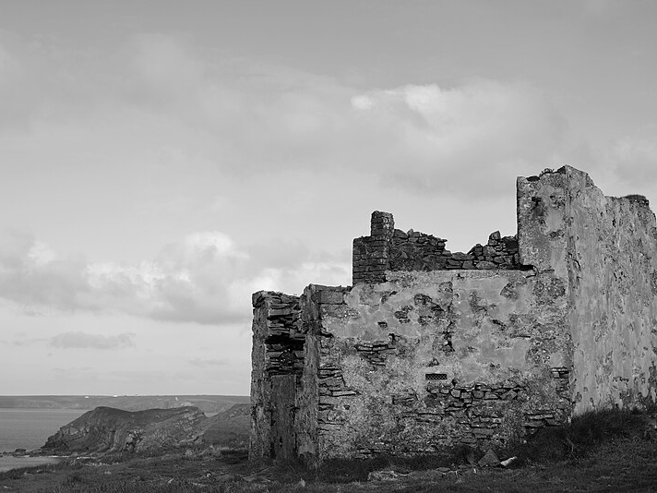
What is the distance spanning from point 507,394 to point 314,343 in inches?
157

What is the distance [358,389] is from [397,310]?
1.75 m

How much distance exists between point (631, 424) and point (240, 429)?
15305 mm

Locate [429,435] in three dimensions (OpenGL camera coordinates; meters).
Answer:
(1.98, -3.70, -15.00)

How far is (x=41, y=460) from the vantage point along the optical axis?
32.3 m

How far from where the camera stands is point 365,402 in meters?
15.3

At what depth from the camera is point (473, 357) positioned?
49.6ft

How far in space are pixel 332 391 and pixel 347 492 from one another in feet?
9.73

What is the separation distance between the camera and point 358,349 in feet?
50.6

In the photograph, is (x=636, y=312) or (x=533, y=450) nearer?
(x=533, y=450)

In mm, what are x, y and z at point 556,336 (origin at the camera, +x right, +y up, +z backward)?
(4439, -1750, -14887)

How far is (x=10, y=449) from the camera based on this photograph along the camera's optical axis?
60787mm

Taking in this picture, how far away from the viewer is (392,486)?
42.4 ft

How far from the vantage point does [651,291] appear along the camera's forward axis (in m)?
19.3

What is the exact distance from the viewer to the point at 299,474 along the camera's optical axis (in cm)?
1510

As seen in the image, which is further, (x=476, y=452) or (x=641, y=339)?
(x=641, y=339)

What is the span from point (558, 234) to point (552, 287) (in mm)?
1086

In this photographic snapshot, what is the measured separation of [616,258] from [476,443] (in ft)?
18.9

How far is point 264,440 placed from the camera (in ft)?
62.0

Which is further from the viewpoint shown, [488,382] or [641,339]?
[641,339]

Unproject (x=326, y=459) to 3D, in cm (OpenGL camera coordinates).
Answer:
(-5, -420, -1507)
